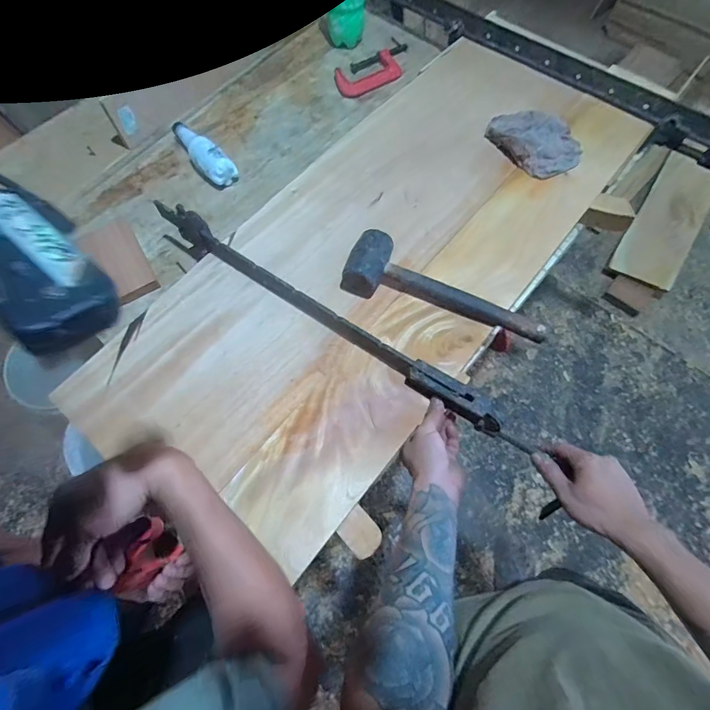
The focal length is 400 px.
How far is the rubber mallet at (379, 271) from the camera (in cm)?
63.4
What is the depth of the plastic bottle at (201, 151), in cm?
84.7
